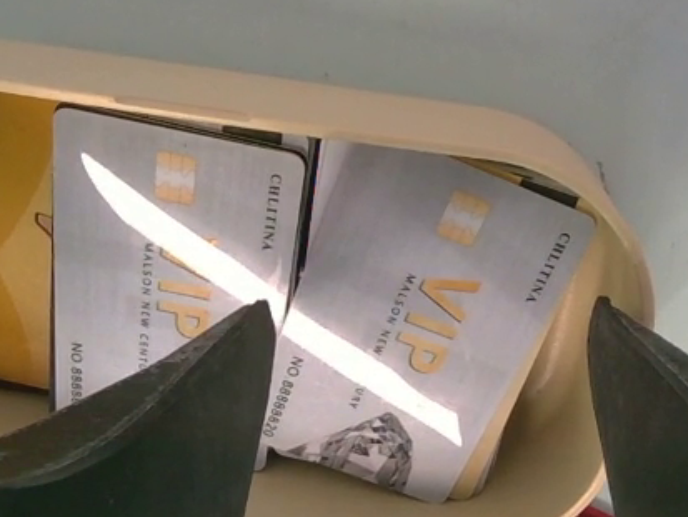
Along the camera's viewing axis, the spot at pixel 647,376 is 4 inches out.
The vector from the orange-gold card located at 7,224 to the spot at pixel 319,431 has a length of 4 inches.
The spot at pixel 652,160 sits 7 inches from the camera.
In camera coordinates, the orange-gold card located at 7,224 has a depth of 7 inches.
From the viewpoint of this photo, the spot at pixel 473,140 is 5 inches away.
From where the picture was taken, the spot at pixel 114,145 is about 6 inches away.
